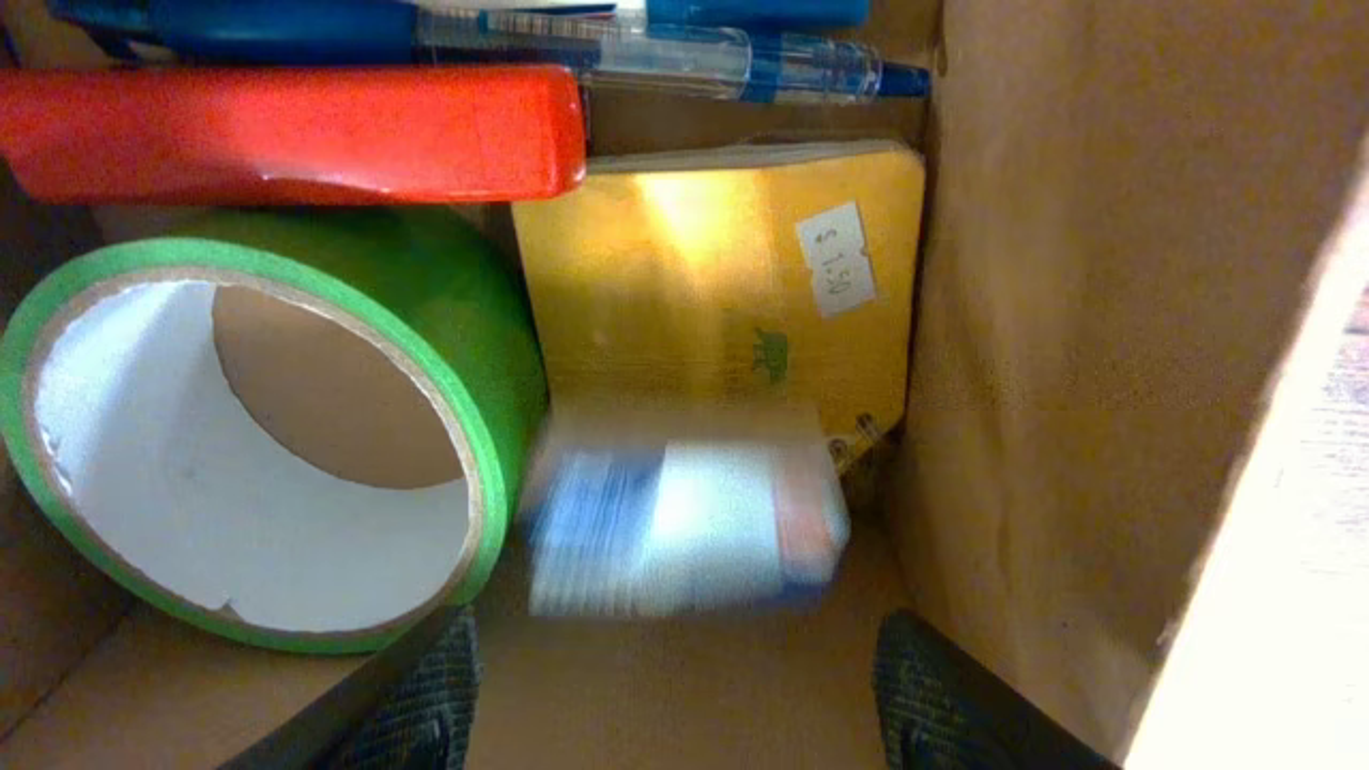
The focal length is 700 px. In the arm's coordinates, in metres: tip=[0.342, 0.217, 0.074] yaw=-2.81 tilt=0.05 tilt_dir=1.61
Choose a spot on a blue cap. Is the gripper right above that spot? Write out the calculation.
Blue cap: pixel (905, 82)
Where the gripper would land: (683, 443)
Gap right in the picture ≈ 0.040 m
Gap up in the picture ≈ 0.065 m
Picture right, in the arm's axes = (cos(yaw), sin(yaw)) = (cos(-2.81), sin(-2.81)) = (-0.946, -0.326)
Picture up, in the arm's axes = (-sin(yaw), cos(yaw)) = (0.326, -0.946)
Move = gap right * picture right + gap up * picture up = 0.040 * (-0.946, -0.326) + 0.065 * (0.326, -0.946) = (-0.017, -0.075) m
New position = tip + move = (0.342, 0.217) + (-0.017, -0.075) = (0.325, 0.142) m
Distance to move = sqrt((-0.017)^2 + (-0.075)^2) = 0.077 m
Lined up (within 0.02 m)? 0.077 >= 0.02, so no
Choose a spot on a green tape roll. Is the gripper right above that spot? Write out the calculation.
Green tape roll: pixel (302, 559)
Where the gripper would land: (683, 443)
Gap right in the picture ≈ -0.089 m
Gap up in the picture ≈ -0.037 m
Picture right, in the arm's axes = (cos(yaw), sin(yaw)) = (cos(-2.81), sin(-2.81)) = (-0.946, -0.326)
Picture up, in the arm's axes = (-sin(yaw), cos(yaw)) = (0.326, -0.946)
Move = gap right * picture right + gap up * picture up = -0.089 * (-0.946, -0.326) + (-0.037) * (0.326, -0.946) = (0.072, 0.064) m
New position = tip + move = (0.342, 0.217) + (0.072, 0.064) = (0.414, 0.281) m
Distance to move = sqrt(0.072^2 + 0.064^2) = 0.096 m
Lined up (within 0.02 m)? 0.096 >= 0.02, so no
